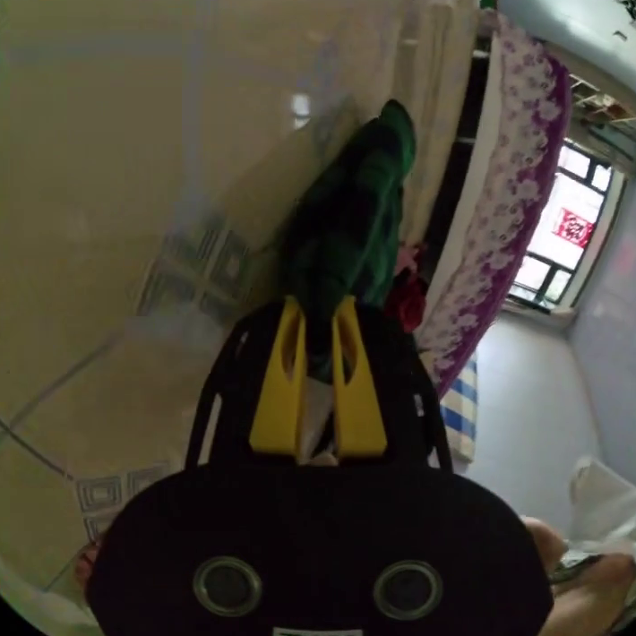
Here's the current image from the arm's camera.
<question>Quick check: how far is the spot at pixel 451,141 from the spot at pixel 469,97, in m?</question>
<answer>0.27 m</answer>
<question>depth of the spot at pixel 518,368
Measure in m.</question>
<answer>3.00 m</answer>
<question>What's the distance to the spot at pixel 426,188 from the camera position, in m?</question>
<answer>1.02 m</answer>
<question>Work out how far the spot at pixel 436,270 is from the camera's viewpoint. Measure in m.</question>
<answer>1.26 m</answer>
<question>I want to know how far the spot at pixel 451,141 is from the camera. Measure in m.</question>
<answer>0.92 m</answer>
